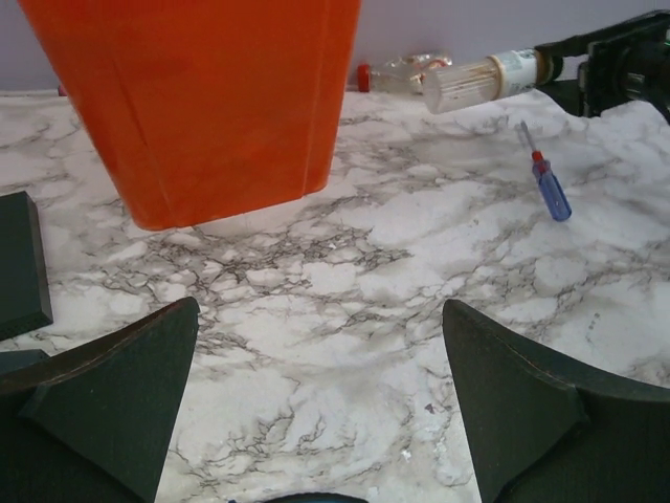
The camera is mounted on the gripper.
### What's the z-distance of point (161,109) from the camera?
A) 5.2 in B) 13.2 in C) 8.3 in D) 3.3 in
B)

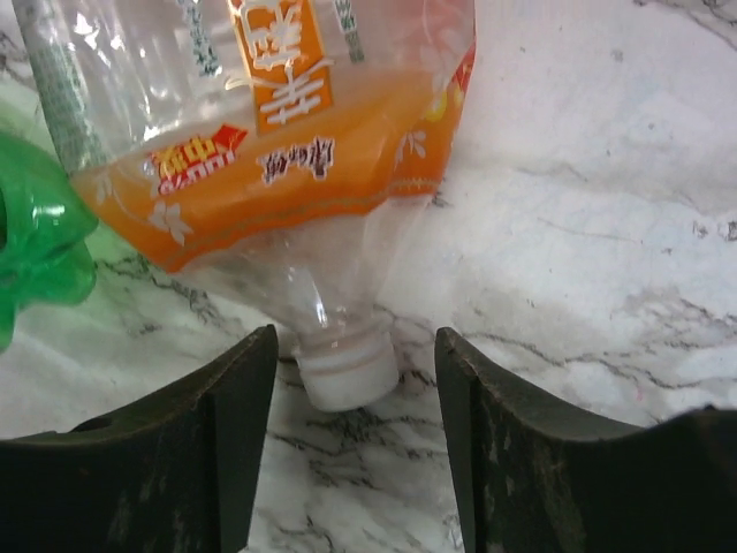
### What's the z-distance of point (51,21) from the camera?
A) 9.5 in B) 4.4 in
B)

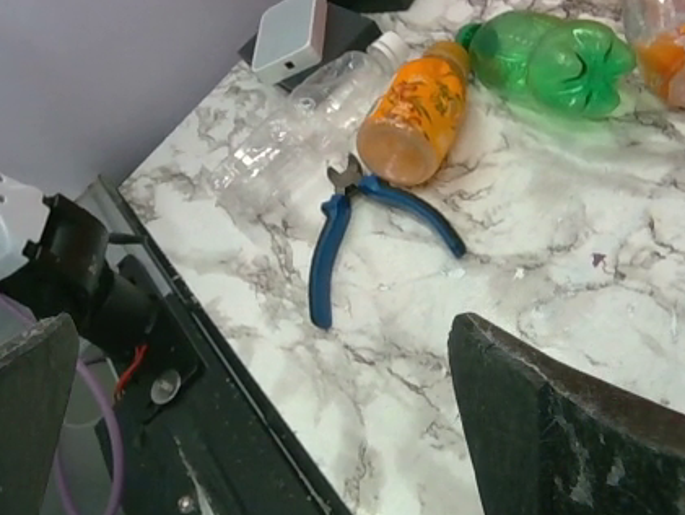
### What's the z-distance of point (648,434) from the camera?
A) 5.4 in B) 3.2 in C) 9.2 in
B)

